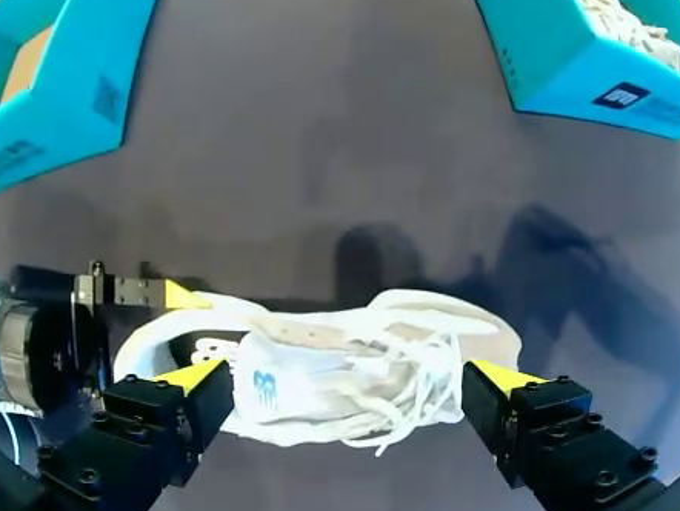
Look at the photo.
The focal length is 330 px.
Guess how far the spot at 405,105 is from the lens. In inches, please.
10.7 in

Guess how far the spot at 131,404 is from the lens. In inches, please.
2.6 in

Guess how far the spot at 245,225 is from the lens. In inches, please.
10.6 in

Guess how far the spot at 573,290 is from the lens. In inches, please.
10.5 in

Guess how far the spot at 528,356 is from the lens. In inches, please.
10.5 in

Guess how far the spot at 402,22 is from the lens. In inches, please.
10.8 in

